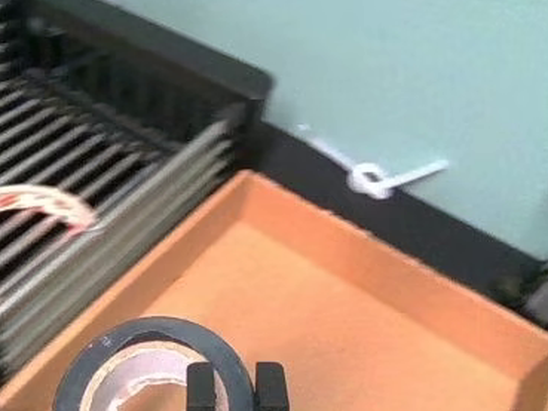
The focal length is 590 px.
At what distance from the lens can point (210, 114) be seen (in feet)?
1.202

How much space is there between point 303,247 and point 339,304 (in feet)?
0.139

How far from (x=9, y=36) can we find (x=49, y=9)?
0.050 m

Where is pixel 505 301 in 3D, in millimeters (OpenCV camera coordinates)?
(138, 58, 365)

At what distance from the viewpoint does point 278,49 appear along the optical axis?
433 mm

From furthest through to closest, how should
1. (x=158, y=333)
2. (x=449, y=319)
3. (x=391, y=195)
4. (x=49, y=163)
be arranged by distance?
(x=391, y=195) > (x=49, y=163) > (x=449, y=319) > (x=158, y=333)

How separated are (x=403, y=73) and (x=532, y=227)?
13.2 centimetres

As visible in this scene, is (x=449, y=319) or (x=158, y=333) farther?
(x=449, y=319)

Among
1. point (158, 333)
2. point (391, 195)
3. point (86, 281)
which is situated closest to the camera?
point (158, 333)

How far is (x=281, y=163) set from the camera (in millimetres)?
436

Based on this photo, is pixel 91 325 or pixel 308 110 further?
pixel 308 110

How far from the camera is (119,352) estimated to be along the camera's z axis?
17.7 cm

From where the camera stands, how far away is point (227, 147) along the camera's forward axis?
1.131 ft

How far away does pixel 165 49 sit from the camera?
357mm

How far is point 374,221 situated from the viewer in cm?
40.8

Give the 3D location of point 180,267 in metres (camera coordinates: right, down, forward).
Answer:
(-0.054, 0.036, 0.333)

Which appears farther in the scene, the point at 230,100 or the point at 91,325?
the point at 230,100

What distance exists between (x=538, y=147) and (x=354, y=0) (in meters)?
0.146

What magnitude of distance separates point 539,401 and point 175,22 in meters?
0.368

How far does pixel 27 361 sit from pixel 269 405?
13.3 centimetres

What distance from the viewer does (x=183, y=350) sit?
0.180 m

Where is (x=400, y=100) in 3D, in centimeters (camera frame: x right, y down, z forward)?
(8.4, -7.1, 40.2)

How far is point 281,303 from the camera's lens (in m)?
0.341
